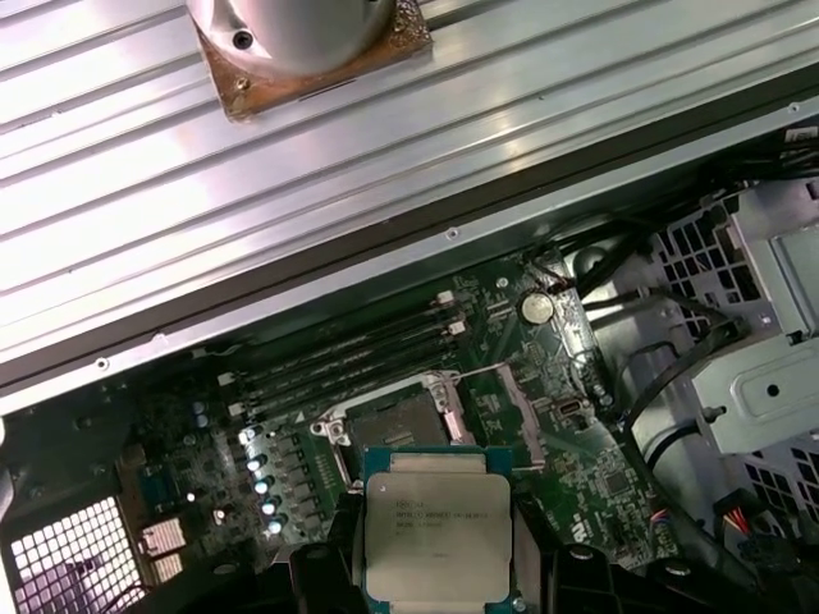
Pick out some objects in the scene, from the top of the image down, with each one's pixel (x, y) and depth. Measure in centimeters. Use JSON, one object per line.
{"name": "silver metal dome", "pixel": [268, 39], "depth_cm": 32.5}
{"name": "green computer motherboard", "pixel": [256, 440], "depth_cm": 32.8}

